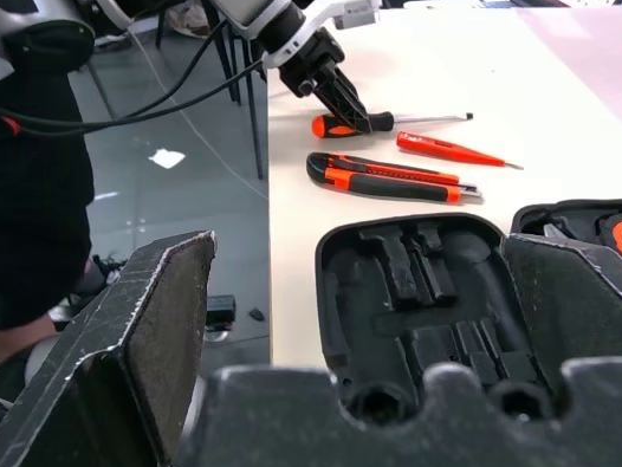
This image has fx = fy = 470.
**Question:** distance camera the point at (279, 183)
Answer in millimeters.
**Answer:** 413 millimeters

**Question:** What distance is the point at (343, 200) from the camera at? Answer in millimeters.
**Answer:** 397 millimeters

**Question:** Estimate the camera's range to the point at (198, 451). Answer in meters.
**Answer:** 0.046 meters

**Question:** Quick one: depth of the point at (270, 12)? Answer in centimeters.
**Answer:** 39.7 centimeters

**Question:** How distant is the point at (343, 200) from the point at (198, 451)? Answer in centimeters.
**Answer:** 35.7 centimeters

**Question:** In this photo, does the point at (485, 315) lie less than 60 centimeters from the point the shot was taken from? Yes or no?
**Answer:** yes

